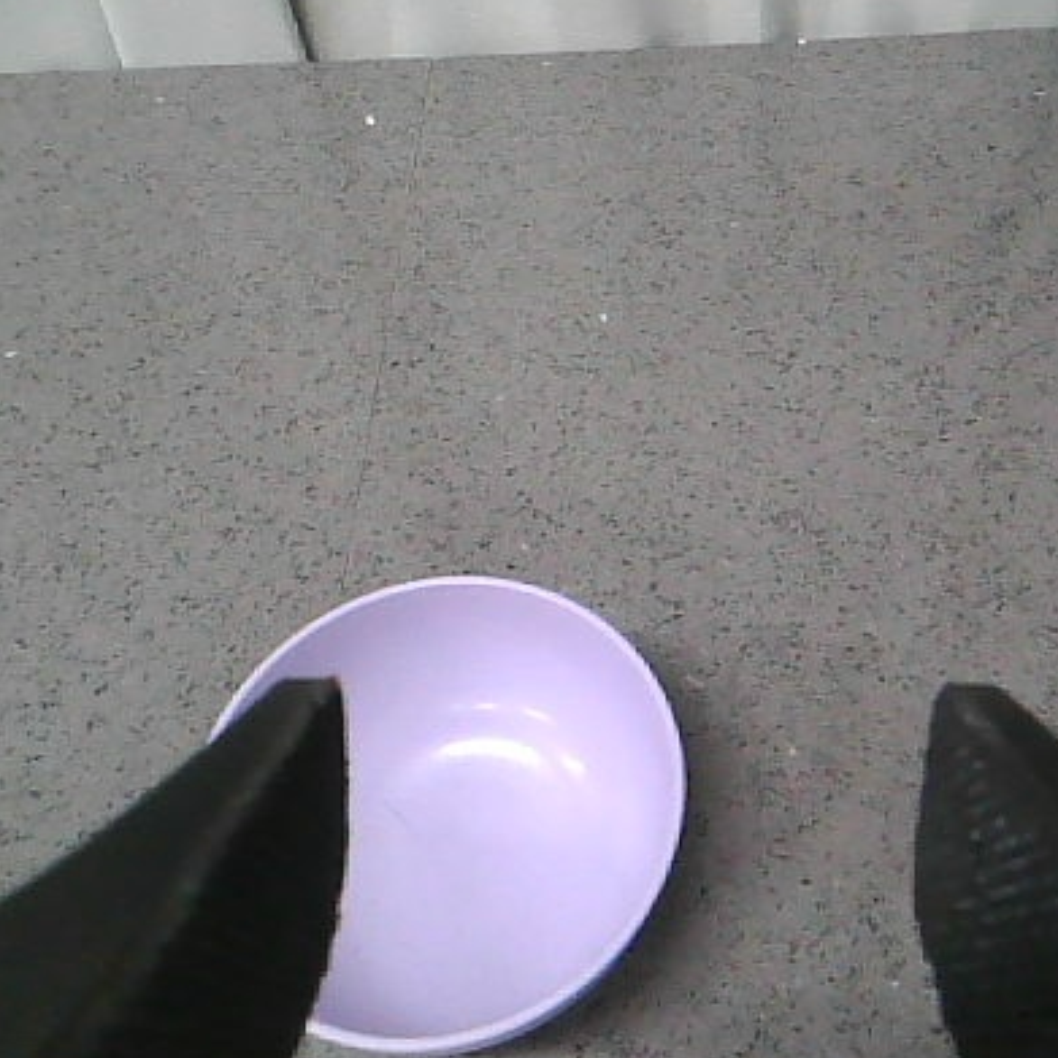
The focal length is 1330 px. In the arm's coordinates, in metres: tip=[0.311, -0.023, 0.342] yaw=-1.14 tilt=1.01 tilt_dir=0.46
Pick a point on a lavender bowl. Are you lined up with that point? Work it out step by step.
Lavender bowl: pixel (515, 742)
Spot straight below the gripper: below the picture
Error right in the picture ≈ -0.046 m
Error up in the picture ≈ 0.127 m
Picture right, in the arm's axes = (cos(yaw), sin(yaw)) = (cos(-1.14), sin(-1.14)) = (0.418, -0.909)
Picture up, in the arm's axes = (-sin(yaw), cos(yaw)) = (0.909, 0.418)
Move = error right × picture right + error up × picture up = -0.046 × (0.418, -0.909) + 0.127 × (0.909, 0.418) = (0.096, 0.095) m
New position = tip + move = (0.311, -0.023) + (0.096, 0.095) = (0.407, 0.072) m
Length of the move = √(0.096² + 0.095²) = 0.135 m
Lined up (within 0.02 m)? 0.135 ≥ 0.02, so no
